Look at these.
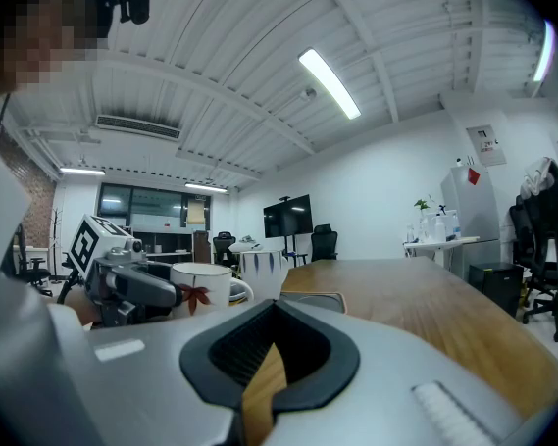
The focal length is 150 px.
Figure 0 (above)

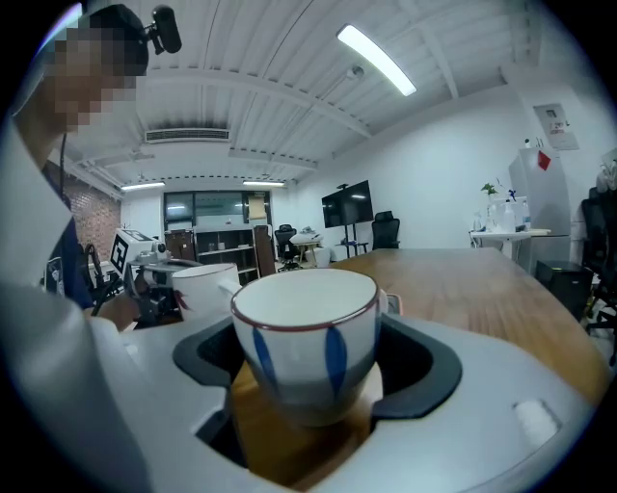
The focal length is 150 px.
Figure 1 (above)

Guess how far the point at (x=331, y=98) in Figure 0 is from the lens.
6.0 feet.
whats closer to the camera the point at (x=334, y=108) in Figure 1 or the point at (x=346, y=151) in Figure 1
The point at (x=334, y=108) in Figure 1.
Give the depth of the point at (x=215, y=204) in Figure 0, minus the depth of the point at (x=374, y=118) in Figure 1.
8.1 feet.
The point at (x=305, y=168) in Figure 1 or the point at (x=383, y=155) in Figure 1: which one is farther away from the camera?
The point at (x=305, y=168) in Figure 1.
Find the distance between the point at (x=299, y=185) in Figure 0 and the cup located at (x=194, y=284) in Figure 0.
10.8 feet.
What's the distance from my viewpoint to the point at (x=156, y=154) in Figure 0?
7.3 feet.
